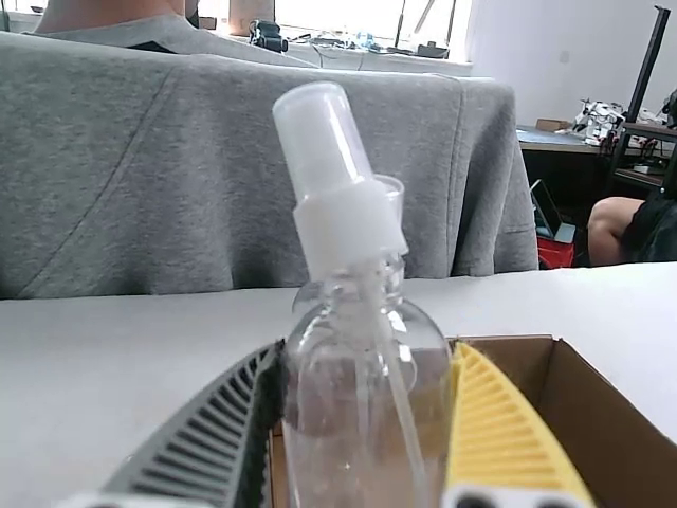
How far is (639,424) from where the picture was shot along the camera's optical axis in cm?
19.8

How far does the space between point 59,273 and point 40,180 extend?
6.9 centimetres

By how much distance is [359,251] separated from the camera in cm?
10.6

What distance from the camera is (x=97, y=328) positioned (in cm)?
32.2

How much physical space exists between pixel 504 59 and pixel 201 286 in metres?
2.150

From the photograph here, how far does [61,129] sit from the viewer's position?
0.311 meters

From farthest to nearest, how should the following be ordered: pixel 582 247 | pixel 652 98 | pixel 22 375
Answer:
1. pixel 652 98
2. pixel 582 247
3. pixel 22 375

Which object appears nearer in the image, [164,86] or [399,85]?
[164,86]

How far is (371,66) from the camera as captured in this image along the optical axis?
2045mm

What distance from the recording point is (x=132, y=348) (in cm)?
30.7

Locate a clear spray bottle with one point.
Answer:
(358, 419)

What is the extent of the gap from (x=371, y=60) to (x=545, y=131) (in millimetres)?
781

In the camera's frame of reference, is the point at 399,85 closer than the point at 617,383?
No

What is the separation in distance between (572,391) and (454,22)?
2.324 metres

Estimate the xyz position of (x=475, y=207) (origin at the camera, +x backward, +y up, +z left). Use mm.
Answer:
(-447, 44, -127)

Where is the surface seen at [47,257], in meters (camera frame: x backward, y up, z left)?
(-0.341, -0.002, 0.209)

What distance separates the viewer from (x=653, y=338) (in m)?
0.373

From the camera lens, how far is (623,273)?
485 mm
